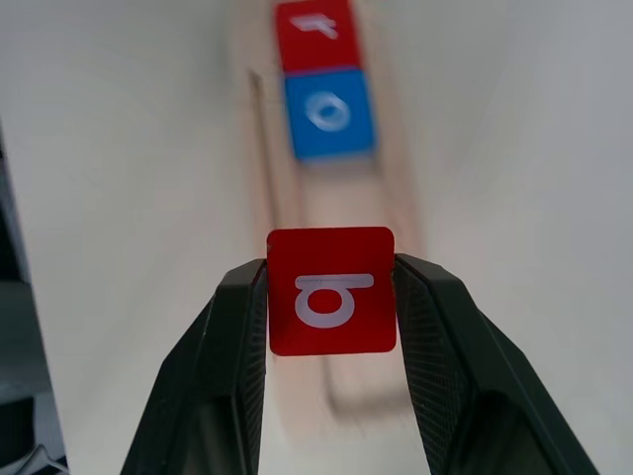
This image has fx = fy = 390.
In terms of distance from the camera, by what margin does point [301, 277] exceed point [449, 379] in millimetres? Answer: Approximately 36 millimetres.
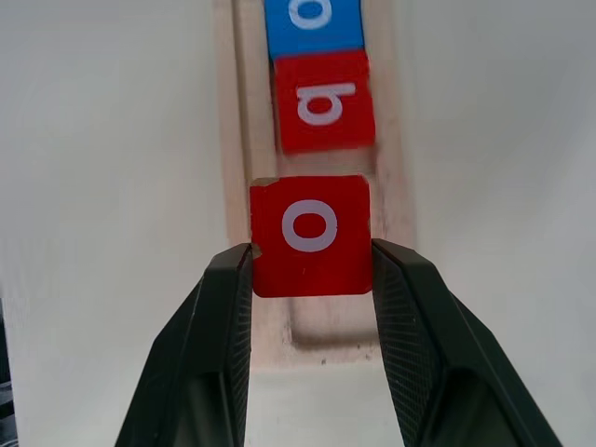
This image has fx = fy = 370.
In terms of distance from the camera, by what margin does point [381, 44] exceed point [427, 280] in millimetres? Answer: Approximately 59 millimetres.
